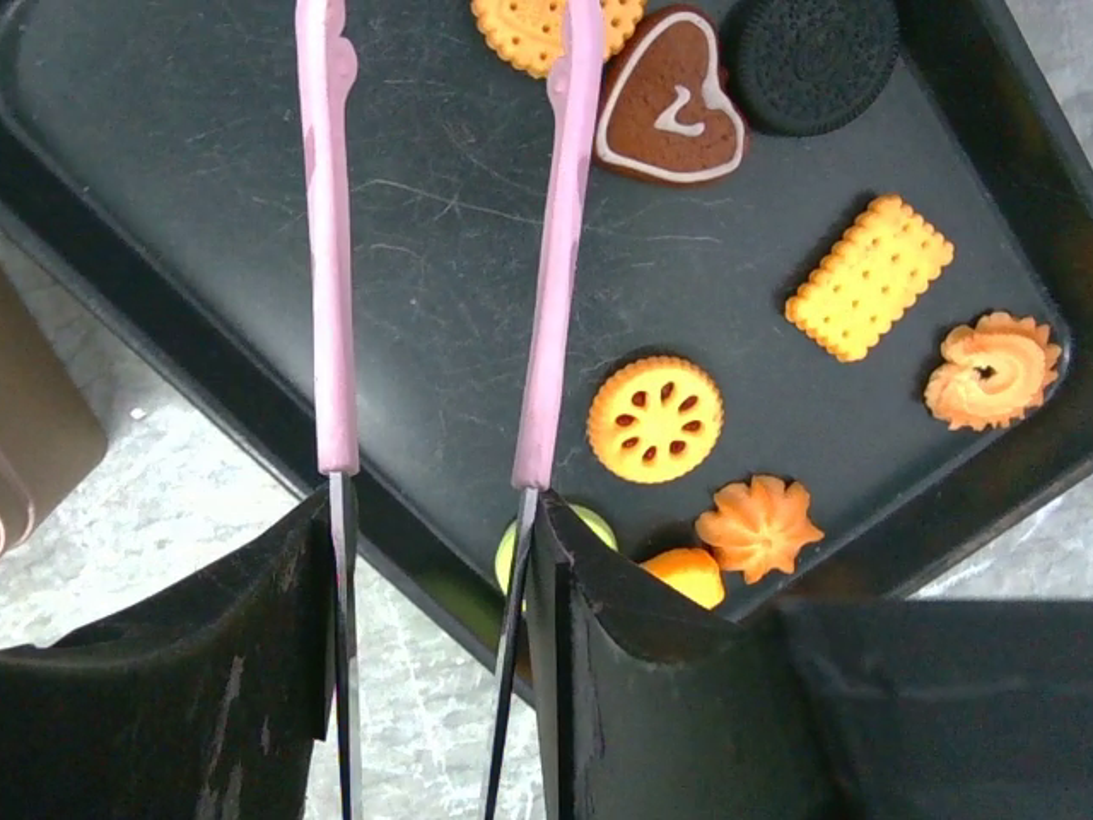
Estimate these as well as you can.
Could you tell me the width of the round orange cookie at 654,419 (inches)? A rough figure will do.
2 inches
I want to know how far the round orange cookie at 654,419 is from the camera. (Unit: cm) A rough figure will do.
25 centimeters
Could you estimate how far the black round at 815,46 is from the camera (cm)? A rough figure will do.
20 centimeters
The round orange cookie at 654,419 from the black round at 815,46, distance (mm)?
118 millimeters
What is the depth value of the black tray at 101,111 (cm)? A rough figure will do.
21 centimeters
